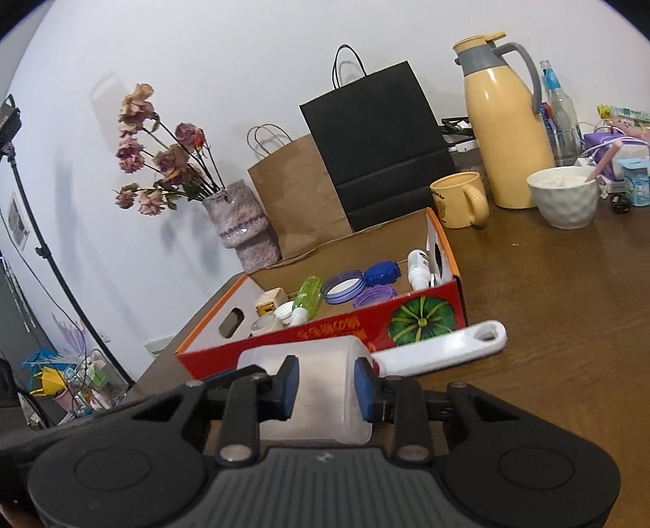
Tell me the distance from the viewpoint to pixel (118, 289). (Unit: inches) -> About 45.3 in.
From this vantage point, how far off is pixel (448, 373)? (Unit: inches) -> About 9.2 in.
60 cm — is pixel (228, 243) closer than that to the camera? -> No.
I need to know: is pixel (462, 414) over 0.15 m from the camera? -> No.
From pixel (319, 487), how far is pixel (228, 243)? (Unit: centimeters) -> About 75.3 cm.
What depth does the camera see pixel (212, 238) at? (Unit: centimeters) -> About 89.5 cm.
